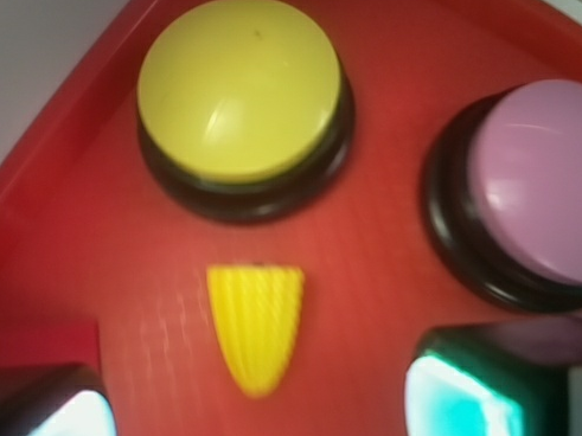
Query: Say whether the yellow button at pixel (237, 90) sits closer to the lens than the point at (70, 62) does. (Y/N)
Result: Y
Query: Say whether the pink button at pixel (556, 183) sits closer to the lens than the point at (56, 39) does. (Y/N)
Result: Y
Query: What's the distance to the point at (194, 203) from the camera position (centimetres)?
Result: The distance from the camera to the point at (194, 203) is 14.8 centimetres.
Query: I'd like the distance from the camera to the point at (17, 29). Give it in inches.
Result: Looking through the camera, the point at (17, 29) is about 5.4 inches away.
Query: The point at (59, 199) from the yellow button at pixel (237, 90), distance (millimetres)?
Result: distance from the point at (59, 199) to the yellow button at pixel (237, 90) is roughly 92 millimetres
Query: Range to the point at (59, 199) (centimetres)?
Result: From the lens, the point at (59, 199) is about 15.9 centimetres away.
